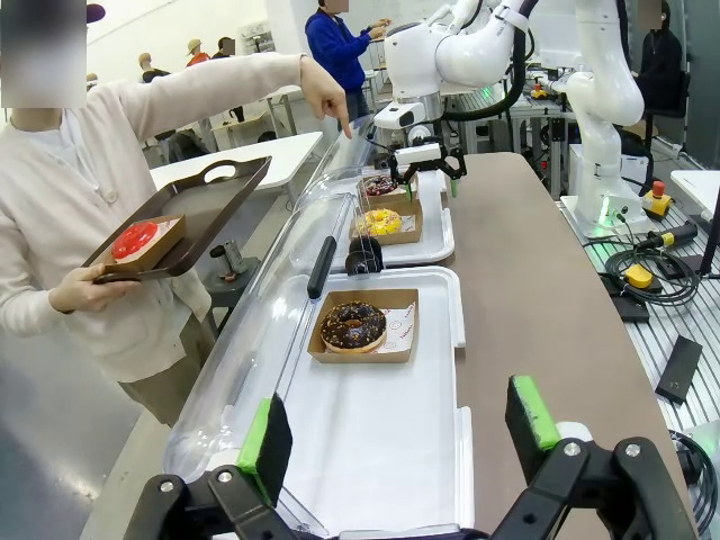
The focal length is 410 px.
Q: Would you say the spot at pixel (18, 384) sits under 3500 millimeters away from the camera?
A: yes
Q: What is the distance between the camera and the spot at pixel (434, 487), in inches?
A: around 14.8 inches
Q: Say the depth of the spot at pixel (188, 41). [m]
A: around 3.638 meters
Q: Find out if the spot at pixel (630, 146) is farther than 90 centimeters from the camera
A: yes
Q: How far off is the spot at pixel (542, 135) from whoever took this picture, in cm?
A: around 247.6 centimeters
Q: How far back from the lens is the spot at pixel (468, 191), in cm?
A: around 91.4 centimeters
